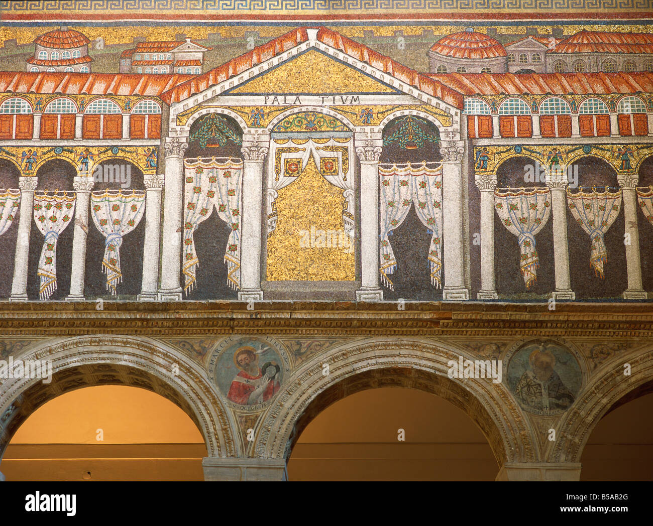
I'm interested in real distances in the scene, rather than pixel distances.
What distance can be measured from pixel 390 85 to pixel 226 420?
4.88m

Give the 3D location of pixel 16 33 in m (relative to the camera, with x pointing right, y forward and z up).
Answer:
(-4.20, 13.78, 3.12)

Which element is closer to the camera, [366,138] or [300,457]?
[366,138]

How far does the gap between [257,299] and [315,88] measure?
118 inches

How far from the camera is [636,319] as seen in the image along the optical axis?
1230 cm

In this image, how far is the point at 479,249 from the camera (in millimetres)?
12766

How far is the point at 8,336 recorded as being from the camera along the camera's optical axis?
12.3 metres

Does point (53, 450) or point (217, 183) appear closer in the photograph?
point (217, 183)

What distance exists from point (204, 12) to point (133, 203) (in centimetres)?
288

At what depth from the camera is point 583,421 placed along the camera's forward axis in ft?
39.4

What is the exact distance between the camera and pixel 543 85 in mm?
13430

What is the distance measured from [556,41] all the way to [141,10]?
18.5 ft

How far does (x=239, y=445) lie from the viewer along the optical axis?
11.9 m

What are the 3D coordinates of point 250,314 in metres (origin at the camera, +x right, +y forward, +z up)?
(-0.92, 12.35, -0.63)

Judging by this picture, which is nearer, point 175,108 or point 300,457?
point 175,108

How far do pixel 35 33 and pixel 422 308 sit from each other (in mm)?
6445

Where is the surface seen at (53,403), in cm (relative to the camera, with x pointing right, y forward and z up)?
(-421, 1569, -217)

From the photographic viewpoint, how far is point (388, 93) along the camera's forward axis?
13383 millimetres

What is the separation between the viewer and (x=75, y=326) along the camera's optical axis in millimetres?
12375

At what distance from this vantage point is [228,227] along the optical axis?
1290 centimetres

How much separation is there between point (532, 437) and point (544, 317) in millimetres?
1465
